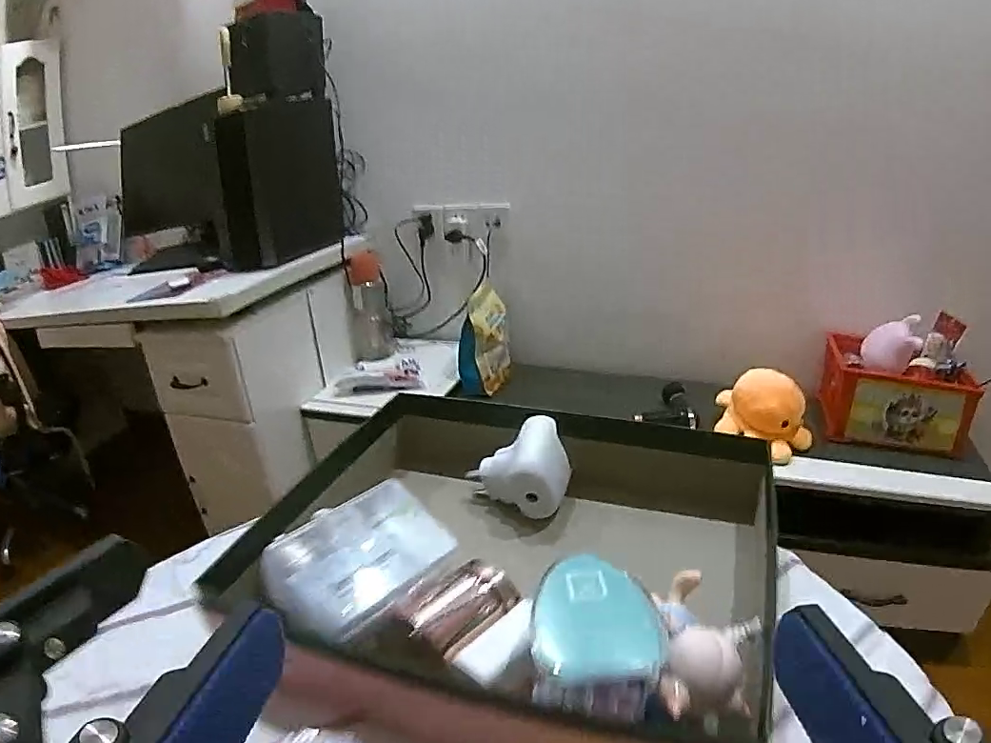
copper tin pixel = (461, 601)
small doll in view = yes
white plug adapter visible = yes
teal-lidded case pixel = (599, 630)
